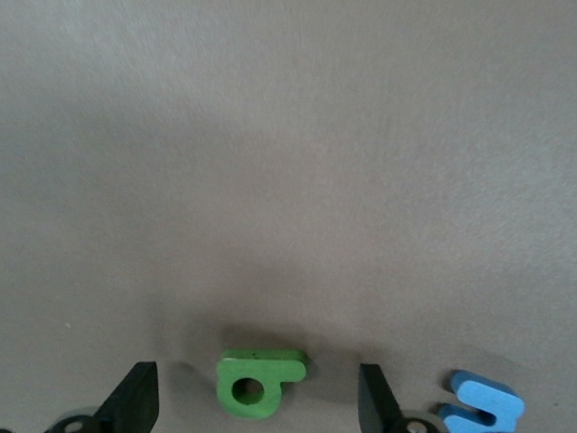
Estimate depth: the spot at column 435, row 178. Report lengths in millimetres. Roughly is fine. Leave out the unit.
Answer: 141
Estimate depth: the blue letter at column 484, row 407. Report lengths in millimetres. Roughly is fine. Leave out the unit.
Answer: 142
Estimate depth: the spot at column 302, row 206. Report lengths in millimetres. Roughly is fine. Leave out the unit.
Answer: 145
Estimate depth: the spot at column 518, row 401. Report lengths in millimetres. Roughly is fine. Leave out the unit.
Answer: 141
